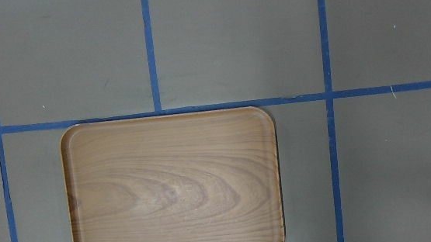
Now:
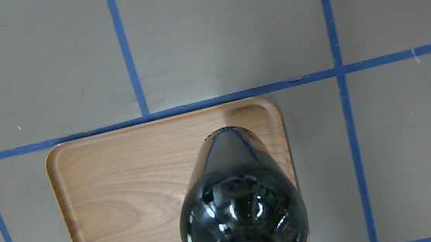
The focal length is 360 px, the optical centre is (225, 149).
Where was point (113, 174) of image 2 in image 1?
[119, 158]
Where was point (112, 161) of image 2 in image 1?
[121, 147]
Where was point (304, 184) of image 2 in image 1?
[287, 190]
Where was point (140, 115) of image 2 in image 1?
[153, 109]
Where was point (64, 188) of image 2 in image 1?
[72, 166]
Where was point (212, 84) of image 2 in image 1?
[219, 91]
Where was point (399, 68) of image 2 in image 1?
[378, 100]
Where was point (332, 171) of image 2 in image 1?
[313, 181]
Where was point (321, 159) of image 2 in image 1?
[304, 170]
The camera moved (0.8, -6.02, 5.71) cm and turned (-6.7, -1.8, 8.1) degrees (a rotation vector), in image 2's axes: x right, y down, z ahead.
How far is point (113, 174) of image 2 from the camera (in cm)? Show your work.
Match in image 1: (119, 158)
Lens distortion: small
With the camera's turn undone = (119, 158) rotated by (6.7, 1.8, -8.1) degrees = (130, 130)
Parallax in y = 130 − 174 = -44 px
Pixels from centre = 130 − 149 = -19 px
Depth = (focal length × move down − pixels from centre × move ahead) / parallax = (360 × (-6.02) − (-19) × 5.71) / (-44) = (-2167.2 − (-108.49)) / (-44) = -2058.71 / (-44) = 46.8 cm
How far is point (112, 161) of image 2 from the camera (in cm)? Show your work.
Match in image 1: (121, 147)
Lens distortion: small
With the camera's turn undone = (121, 147) rotated by (6.7, 1.8, -8.1) degrees = (130, 119)
Parallax in y = 119 − 161 = -42 px
Pixels from centre = 119 − 149 = -30 px
Depth = (focal length × move down − pixels from centre × move ahead) / parallax = (360 × (-6.02) − (-30) × 5.71) / (-42) = (-2167.2 − (-171.3)) / (-42) = -1995.9 / (-42) = 47.5 cm
